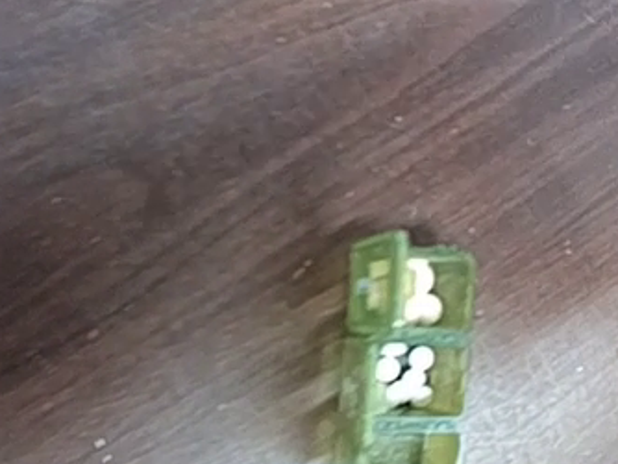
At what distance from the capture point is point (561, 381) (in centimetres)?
23.3

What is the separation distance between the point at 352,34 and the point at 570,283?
0.429 feet

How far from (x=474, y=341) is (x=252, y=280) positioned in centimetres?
8.6

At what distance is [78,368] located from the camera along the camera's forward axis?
19.8cm

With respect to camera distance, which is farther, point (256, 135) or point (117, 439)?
point (256, 135)

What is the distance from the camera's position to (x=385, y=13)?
9.29 inches

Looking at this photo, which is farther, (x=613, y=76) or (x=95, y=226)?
(x=613, y=76)

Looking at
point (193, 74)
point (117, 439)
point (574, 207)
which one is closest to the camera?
point (117, 439)

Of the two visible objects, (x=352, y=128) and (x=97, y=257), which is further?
(x=352, y=128)

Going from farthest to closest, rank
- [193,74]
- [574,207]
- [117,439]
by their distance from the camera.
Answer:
[574,207] → [193,74] → [117,439]

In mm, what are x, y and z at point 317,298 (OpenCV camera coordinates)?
(3, 23, 217)

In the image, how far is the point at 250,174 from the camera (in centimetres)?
21.7

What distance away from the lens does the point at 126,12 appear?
8.48 inches

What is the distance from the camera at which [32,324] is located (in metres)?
0.196

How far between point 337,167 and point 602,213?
0.117 metres

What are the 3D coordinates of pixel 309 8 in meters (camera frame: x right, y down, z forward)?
(0.002, -0.086, 0.230)

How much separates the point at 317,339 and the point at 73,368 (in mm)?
85

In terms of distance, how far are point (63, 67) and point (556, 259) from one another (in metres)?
0.202

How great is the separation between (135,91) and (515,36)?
0.156 m

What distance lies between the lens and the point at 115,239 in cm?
20.5

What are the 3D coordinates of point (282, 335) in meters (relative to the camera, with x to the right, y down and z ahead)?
(-0.009, 0.036, 0.213)

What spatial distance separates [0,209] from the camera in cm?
19.8

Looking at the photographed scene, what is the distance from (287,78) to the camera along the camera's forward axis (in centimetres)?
22.4
